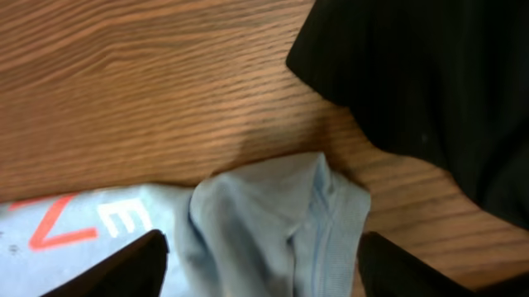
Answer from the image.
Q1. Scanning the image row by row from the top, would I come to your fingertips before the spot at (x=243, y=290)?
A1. yes

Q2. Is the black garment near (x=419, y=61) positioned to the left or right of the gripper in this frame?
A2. right

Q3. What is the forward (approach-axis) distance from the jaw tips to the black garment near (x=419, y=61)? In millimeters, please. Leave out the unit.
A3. 49

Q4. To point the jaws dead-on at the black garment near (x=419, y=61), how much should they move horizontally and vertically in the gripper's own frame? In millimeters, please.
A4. right: 68 / up: 57

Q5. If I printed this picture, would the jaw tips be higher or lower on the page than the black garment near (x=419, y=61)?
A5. lower

